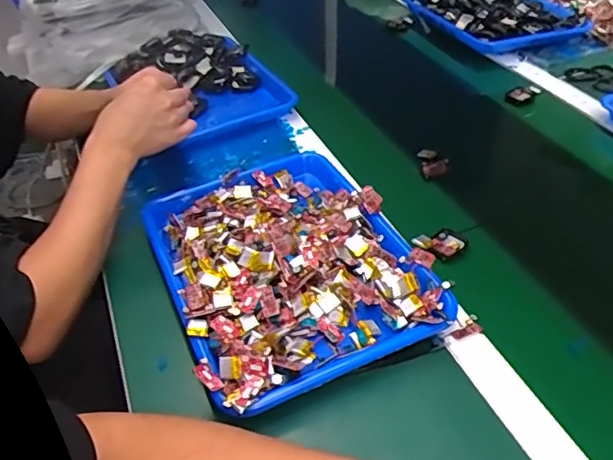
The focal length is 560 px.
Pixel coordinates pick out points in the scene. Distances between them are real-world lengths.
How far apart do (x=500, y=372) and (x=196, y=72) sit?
703 millimetres

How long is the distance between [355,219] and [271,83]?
1.415 feet

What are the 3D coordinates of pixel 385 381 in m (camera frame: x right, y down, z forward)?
(0.075, 0.145, 0.538)

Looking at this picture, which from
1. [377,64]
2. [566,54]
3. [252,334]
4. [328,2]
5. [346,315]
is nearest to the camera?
[252,334]

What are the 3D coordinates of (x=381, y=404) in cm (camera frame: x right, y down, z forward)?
(7.2, 16.9, 54.4)

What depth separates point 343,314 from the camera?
0.558 meters

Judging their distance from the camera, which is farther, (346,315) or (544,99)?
(544,99)

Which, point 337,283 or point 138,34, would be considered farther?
point 138,34

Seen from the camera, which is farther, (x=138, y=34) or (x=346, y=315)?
(x=138, y=34)

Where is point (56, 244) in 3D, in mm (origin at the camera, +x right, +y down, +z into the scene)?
(-263, 15, 593)

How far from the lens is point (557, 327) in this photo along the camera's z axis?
0.561m

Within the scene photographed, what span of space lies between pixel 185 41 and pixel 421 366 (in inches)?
29.23

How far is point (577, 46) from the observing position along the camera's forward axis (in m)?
1.028

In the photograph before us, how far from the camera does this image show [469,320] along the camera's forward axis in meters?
0.565

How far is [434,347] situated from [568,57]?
71.0 centimetres

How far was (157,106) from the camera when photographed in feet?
2.104

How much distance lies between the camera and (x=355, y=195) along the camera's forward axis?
2.156 feet

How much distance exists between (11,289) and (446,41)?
2.857 ft

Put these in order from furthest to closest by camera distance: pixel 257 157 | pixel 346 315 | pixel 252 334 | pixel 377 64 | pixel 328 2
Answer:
pixel 328 2 → pixel 377 64 → pixel 257 157 → pixel 346 315 → pixel 252 334

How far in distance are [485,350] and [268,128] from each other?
478 mm

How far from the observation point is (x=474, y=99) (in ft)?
3.612

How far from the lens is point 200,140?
2.748ft

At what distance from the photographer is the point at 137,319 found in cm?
65.7
